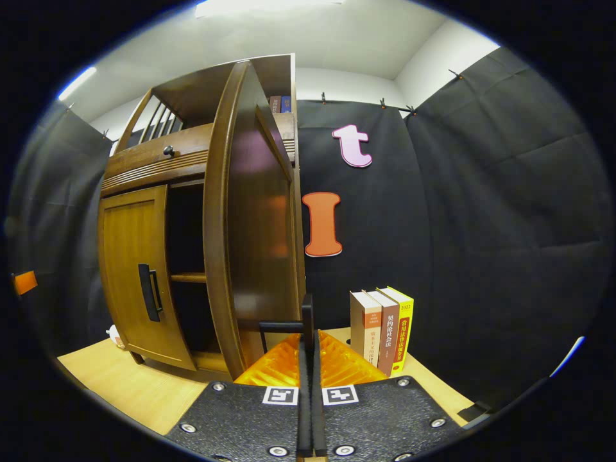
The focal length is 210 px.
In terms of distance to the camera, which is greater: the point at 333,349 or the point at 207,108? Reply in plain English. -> Checking the point at 333,349 against the point at 207,108, the farther from the camera turns out to be the point at 207,108.
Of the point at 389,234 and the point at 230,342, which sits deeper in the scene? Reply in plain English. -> Comparing how far the point at 389,234 and the point at 230,342 are from the camera, the farther is the point at 389,234.
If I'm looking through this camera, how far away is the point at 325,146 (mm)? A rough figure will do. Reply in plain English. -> Looking through the camera, the point at 325,146 is about 962 millimetres away.
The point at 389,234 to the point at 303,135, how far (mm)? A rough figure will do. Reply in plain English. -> Taking depth into account, the point at 389,234 and the point at 303,135 are 716 millimetres apart.
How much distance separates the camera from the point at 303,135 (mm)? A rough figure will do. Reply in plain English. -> The camera is separated from the point at 303,135 by 963 millimetres.
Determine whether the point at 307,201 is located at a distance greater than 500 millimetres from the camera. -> yes
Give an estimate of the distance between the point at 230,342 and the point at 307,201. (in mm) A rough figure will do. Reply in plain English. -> From the point at 230,342 to the point at 307,201 it is 842 millimetres.
